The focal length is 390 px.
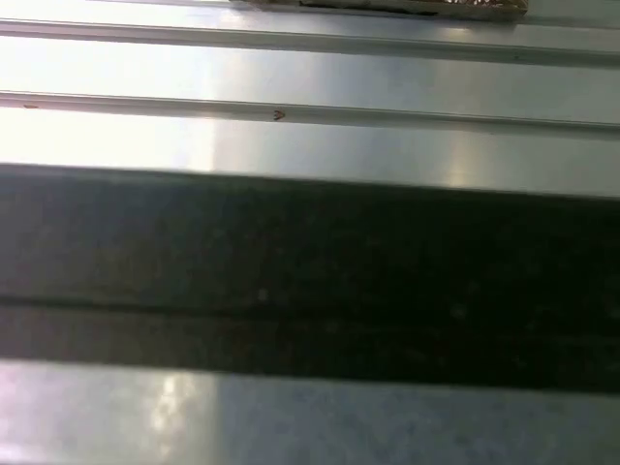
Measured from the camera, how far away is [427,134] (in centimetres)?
20.3

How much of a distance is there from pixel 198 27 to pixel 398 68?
0.110 metres

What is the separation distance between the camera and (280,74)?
0.204m

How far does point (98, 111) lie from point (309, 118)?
11.2 centimetres

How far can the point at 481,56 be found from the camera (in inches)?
8.09

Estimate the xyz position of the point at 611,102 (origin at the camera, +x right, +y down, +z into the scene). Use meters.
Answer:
(0.162, -0.072, 0.202)

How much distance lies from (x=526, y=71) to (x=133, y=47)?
21.1cm

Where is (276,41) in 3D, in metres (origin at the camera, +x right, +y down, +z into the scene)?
(-0.017, -0.105, 0.205)

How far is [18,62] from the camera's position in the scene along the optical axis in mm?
201

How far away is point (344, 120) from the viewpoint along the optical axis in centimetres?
20.4

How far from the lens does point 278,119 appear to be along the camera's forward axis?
20.5 centimetres

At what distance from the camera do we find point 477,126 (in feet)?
0.668

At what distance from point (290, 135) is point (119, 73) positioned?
0.097m

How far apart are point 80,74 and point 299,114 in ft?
0.387

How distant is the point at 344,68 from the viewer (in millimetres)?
204

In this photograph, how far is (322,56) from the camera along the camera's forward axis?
20.4 cm

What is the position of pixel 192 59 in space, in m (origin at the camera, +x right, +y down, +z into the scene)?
(-0.061, -0.094, 0.203)

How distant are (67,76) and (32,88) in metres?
0.019
